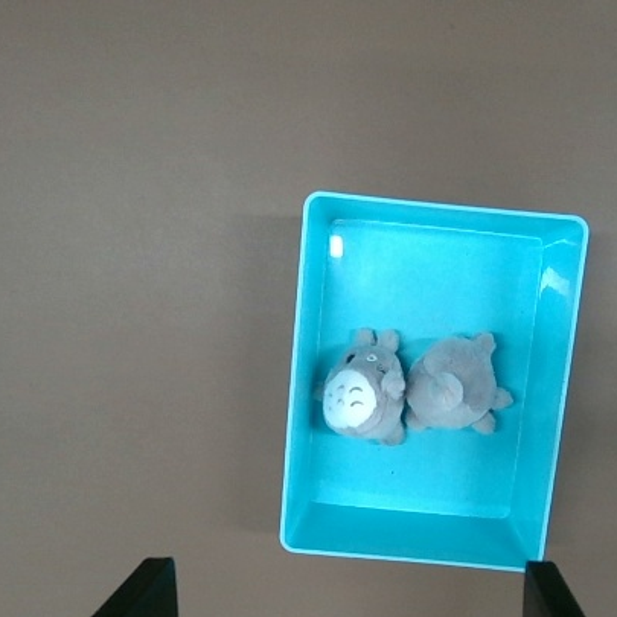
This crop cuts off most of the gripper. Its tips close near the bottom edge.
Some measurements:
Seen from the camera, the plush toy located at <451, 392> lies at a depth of 52 cm.
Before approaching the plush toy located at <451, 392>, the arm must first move 7 cm right and 1 cm up.
